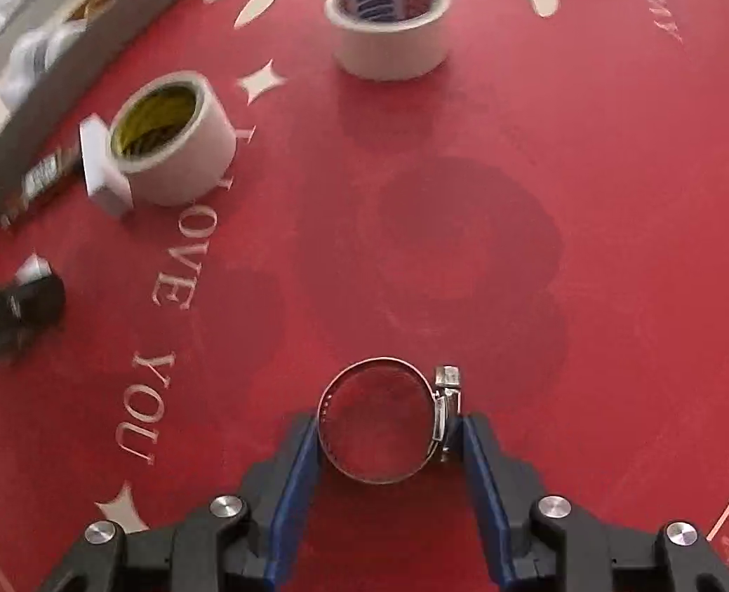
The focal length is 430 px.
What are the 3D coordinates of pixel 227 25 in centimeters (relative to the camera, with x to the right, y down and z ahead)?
(-8.0, -15.4, 20.3)

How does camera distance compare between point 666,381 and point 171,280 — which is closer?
point 666,381

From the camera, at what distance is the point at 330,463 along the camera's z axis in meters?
0.128

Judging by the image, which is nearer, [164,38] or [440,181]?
[440,181]

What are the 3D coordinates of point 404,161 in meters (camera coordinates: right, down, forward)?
(0.015, -0.051, 0.158)

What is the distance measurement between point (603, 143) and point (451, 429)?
0.427 ft

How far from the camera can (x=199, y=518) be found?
0.068 metres

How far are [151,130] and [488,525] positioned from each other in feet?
0.630

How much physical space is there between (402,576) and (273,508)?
0.068 m

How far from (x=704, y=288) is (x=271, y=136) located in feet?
0.605

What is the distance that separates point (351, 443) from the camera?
0.129 metres

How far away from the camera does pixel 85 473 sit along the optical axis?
0.445ft

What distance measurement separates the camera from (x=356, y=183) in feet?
0.515

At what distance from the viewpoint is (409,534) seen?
11.8 cm

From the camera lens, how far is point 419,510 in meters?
0.120

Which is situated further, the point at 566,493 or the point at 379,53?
the point at 379,53

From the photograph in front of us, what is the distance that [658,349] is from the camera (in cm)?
12.4

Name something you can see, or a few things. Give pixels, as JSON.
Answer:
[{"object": "steel hose clamp ring", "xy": [376, 428]}]
